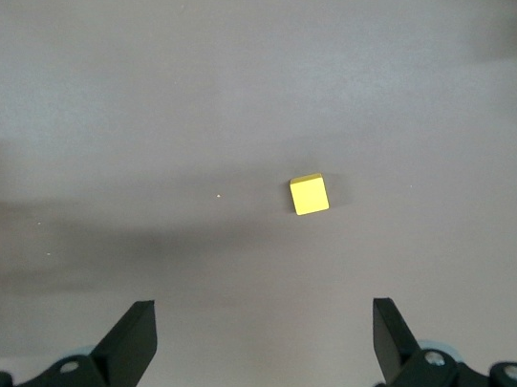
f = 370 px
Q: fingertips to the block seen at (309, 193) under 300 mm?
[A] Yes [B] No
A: B
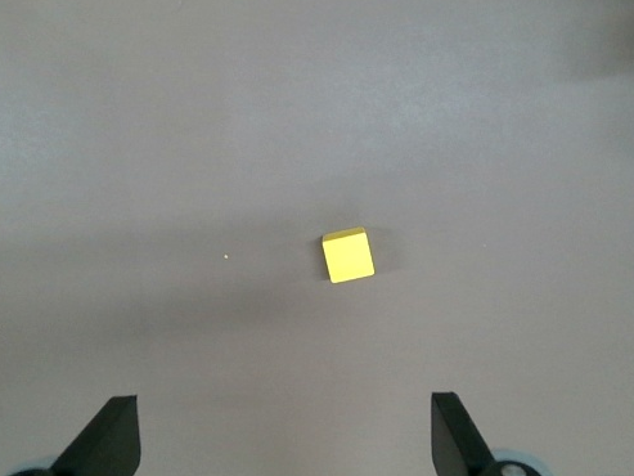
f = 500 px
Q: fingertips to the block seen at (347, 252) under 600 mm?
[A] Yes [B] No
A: A
